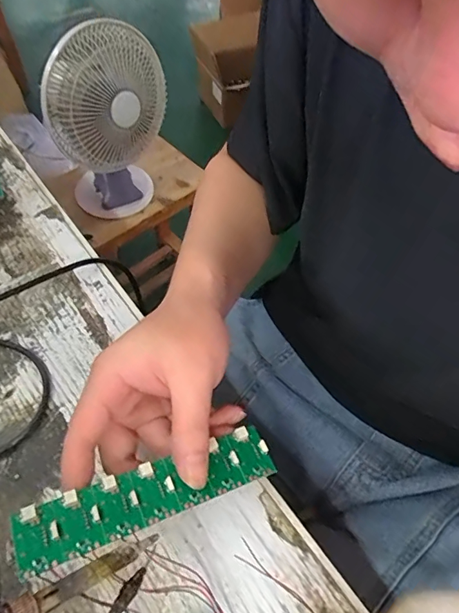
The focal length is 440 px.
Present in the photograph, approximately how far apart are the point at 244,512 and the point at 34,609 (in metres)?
0.144

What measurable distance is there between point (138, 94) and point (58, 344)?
510mm

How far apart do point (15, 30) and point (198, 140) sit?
710 mm

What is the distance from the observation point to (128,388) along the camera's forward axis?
25.2cm

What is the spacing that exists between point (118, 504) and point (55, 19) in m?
2.158

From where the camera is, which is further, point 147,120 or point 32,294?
point 147,120

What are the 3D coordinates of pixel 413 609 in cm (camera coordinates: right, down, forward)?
(8.2, 13.5, 19.6)

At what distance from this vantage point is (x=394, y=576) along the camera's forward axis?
33.0 cm

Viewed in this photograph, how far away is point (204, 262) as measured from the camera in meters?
0.321

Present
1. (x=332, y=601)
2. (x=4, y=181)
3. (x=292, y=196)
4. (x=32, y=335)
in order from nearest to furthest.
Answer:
1. (x=332, y=601)
2. (x=32, y=335)
3. (x=292, y=196)
4. (x=4, y=181)

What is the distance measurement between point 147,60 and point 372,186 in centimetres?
55.2

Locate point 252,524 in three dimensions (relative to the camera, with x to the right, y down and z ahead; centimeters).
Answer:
(1.4, 13.5, 27.1)

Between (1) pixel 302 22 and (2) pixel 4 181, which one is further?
(2) pixel 4 181

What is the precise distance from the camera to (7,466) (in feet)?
0.950

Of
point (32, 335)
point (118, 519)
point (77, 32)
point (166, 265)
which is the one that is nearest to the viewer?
point (118, 519)

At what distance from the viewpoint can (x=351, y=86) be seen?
0.271 meters

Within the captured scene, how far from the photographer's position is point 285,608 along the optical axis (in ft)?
0.809

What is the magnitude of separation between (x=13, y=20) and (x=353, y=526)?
184.2 centimetres

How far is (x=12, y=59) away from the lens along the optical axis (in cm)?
145.6

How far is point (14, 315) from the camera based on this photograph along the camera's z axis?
35.3 cm

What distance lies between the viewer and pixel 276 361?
452mm

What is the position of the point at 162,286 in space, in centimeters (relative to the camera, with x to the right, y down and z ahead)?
(-16.6, -5.0, 108.2)
